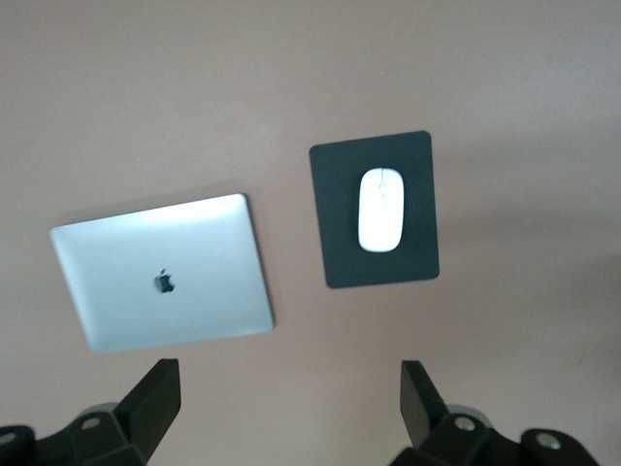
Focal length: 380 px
If this photo were rotated 180 degrees, which would then sit nearer the top edge, the closed laptop or the white mouse? the closed laptop
If crop_x is updated from the white mouse's center x to the closed laptop's center x, does the crop move toward the right or left? left
Ranked by vertical place in the image, with rank 1 nearest the top edge, which of the closed laptop or the white mouse has the lower-numbered rank? the white mouse
If the image is cropped to the columns between its right edge and the white mouse's center, is the closed laptop's center inside the crop? no
